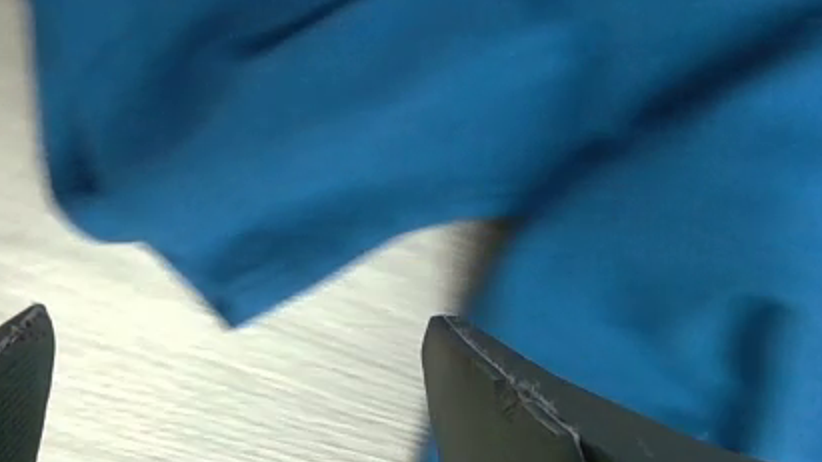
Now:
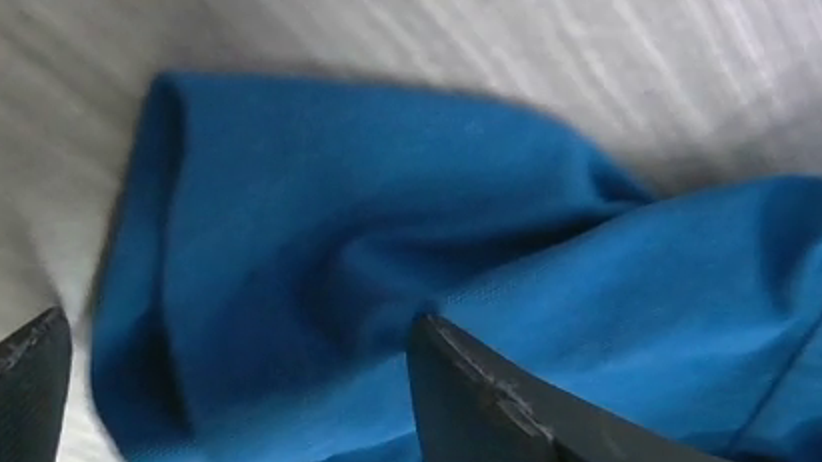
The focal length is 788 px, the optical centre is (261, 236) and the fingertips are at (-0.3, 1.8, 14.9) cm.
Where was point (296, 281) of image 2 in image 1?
[166, 78]
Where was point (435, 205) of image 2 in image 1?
[250, 3]
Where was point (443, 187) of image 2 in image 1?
out of view
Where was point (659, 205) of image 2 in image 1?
out of view
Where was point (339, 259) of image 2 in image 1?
[190, 64]
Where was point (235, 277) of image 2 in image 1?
[120, 84]
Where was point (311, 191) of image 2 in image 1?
[156, 19]
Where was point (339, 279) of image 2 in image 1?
[194, 76]
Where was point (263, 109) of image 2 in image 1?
out of view
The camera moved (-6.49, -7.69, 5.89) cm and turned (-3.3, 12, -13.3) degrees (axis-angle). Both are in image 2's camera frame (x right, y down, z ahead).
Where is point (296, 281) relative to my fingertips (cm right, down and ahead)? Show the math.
In image 1: (166, 78)
Lens distortion: small
Without the rotation = (166, 78) rotated by (3.3, -12, 13.3) degrees = (38, -16)
Shift in y = -16 - 281 = -297 px
Pixels from centre = -16 - 236 = -252 px
Depth = (focal length * move down - pixels from centre * move ahead) / shift = (788 * (-7.69) - (-252) * 5.89) / (-297) = (-6059.72 - (-1484.28)) / (-297) = -4575.44 / (-297) = 15.4 cm
Right of the camera = (x - centre x) * depth / focal length = (296 - 261) * 15.4 / 788 = 0.7 cm
Down from the camera = (y - centre y) * depth / focal length = (281 - 236) * 15.4 / 788 = 0.9 cm
Offset = (right, down, depth) - fingertips = (0.7, 0.9, 15.4) - (-0.3, 1.8, 14.9) = (1.0, -0.9, 0.5) cm
Between the fingers? maybe
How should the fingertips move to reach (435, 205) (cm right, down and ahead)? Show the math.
In image 1: (250, 3)
Lens distortion: small
Without the rotation = (250, 3) rotated by (3.3, -12, 13.3) degrees = (144, -67)
Shift in x = 144 - 435 = -291 px
Pixels from centre = 144 - 261 = -117 px
Depth = (focal length * move right - pixels from centre * move ahead) / shift = (788 * (-6.49) - (-117) * 5.89) / (-291) = (-5114.12 - (-689.13)) / (-291) = -4424.99 / (-291) = 15.2 cm
Right of the camera = (x - centre x) * depth / focal length = (435 - 261) * 15.2 / 788 = 3.4 cm
Down from the camera = (y - centre y) * depth / focal length = (205 - 236) * 15.2 / 788 = -0.6 cm
Offset = (right, down, depth) - fingertips = (3.4, -0.6, 15.2) - (-0.3, 1.8, 14.9) = (3.7, -2.4, 0.3) cm
Between the fingers? no
